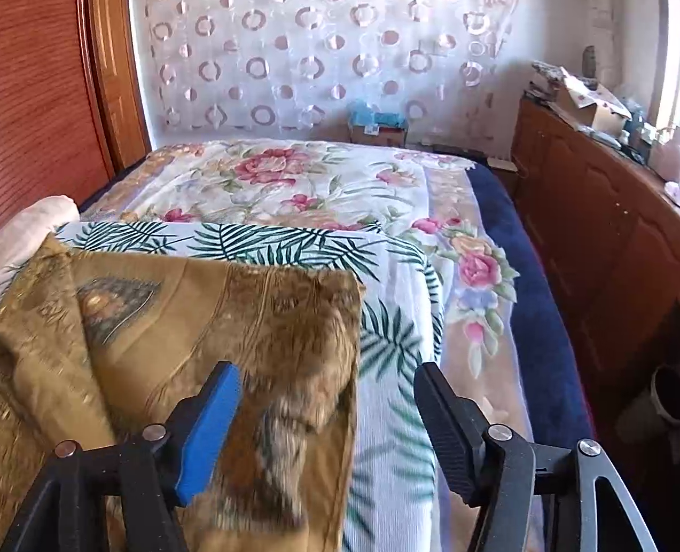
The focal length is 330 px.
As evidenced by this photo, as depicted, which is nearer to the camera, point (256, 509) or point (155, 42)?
point (256, 509)

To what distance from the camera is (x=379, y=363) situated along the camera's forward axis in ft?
0.778

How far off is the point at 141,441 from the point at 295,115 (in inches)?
81.01

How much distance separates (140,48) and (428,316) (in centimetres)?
238.7

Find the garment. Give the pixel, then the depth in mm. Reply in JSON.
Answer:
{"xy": [221, 324], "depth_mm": 256}

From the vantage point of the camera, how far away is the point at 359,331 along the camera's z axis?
0.815 ft

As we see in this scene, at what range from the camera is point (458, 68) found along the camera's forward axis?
154.6 centimetres

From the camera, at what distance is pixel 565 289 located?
127.6cm

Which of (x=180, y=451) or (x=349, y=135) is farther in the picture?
(x=349, y=135)

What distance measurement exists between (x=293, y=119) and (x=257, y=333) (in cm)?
190.6

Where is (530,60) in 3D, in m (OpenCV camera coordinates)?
(1.093, -1.234, 1.418)

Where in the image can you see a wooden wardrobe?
(9,106)

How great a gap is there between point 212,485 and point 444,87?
200.7cm

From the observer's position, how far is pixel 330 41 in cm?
155.8

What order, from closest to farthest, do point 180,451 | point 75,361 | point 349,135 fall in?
1. point 180,451
2. point 75,361
3. point 349,135

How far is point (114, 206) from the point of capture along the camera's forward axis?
34.24 inches

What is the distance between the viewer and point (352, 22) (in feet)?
4.829

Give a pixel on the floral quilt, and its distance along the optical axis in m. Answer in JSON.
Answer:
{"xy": [287, 181], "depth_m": 1.040}

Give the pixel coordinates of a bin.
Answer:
[669,400]

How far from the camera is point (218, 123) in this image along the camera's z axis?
75.03 inches

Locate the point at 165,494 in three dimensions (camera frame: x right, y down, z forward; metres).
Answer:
(-0.038, 0.048, 0.056)
